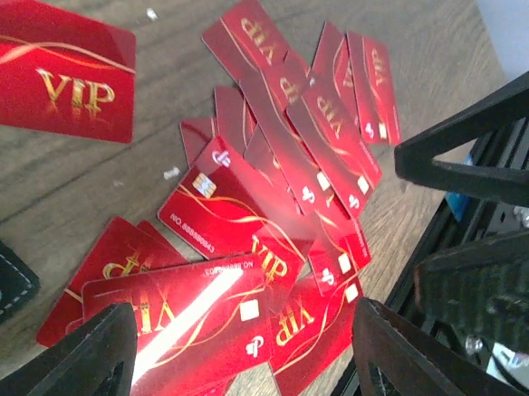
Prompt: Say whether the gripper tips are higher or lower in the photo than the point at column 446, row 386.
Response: higher

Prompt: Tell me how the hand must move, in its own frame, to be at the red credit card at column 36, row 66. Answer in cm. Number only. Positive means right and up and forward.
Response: -8.1, 5.9, 7.4

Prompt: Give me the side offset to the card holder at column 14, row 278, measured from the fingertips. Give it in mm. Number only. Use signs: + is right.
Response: -79

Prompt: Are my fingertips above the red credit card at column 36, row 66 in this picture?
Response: no

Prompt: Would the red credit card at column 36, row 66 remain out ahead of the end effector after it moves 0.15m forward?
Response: no

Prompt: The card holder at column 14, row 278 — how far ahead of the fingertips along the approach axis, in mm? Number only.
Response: 25

